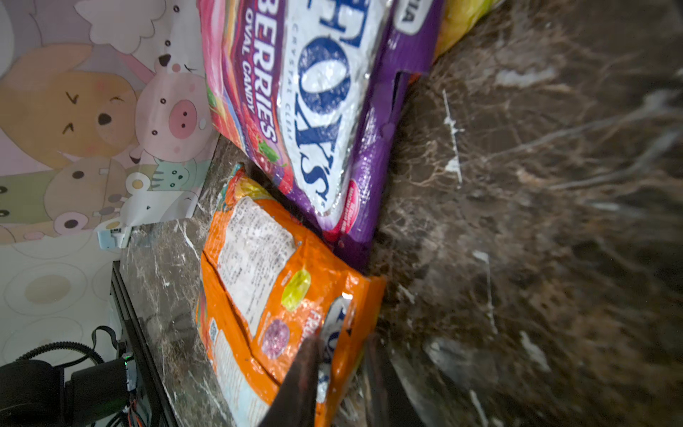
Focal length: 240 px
If I'm looking through this camera, how far away is pixel (544, 180)? Measure in metres. Digits only. Answer: 0.073
Looking at this photo, what's the depth of the orange packet near (259, 266)? Measure in metres. Digits only. Answer: 0.115
Is pixel (431, 352) or is pixel (175, 29) the farther one from the camera? Answer: pixel (175, 29)
From the camera, how far is pixel (150, 90)? Measure in metres. Digits only. Answer: 0.156
Report the depth value at pixel (188, 95). Measure in metres. Digits only. Answer: 0.176
